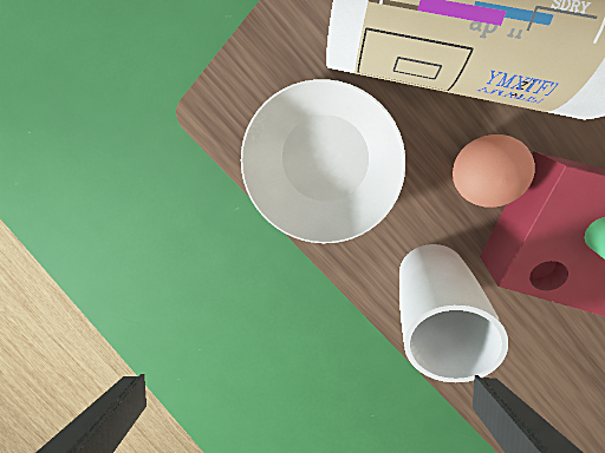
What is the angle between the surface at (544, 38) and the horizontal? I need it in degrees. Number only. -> 10
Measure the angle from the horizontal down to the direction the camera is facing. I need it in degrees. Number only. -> 65
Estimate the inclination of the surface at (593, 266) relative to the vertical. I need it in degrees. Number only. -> 90
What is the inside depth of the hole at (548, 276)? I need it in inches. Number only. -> 0.6
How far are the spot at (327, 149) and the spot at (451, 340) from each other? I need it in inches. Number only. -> 5.9
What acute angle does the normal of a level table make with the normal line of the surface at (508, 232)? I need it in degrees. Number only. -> 90
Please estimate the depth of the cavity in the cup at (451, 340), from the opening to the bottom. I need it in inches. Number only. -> 2.8
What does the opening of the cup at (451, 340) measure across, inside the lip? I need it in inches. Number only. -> 1.9
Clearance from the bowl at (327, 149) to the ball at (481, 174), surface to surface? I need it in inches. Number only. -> 1.2
